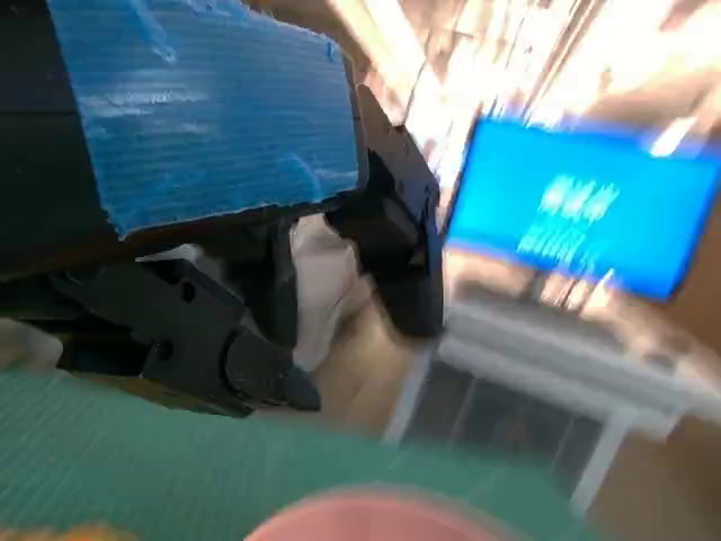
<question>Can you see whether the spot at (168, 446) or the spot at (495, 253) is farther from the camera?</question>
<answer>The spot at (495, 253)</answer>
<question>Does the spot at (708, 328) appear closer to the camera than the mat at (170, 462) in this picture? (Y/N)</question>
<answer>N</answer>
<question>Can you tell me whether the spot at (169, 411) or the spot at (629, 487) is closer to the camera?</question>
<answer>The spot at (169, 411)</answer>
<question>Depth of the spot at (365, 438) from the viewer in cm?</question>
<answer>47.4 centimeters</answer>
